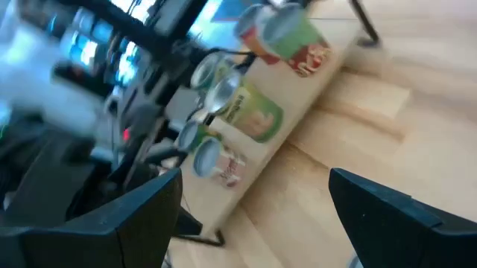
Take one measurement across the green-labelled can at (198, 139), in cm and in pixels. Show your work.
Actual size ≈ 5.1 cm
Edge pixels: (193, 151), (205, 125)
Apparent size = √((205 − 193)² + (151 − 125)²) = 29 px
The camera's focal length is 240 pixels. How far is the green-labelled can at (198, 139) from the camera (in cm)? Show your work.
Distance = focal length × actual size / apparent size = 240 × 5.1 / 29 = 42.2 cm
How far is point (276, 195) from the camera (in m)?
0.37
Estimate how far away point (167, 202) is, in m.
0.09
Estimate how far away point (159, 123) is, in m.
0.26
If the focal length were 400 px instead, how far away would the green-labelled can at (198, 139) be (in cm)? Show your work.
Distance = focal length × actual size / apparent size = 400 × 5.1 / 29 = 70.3 cm
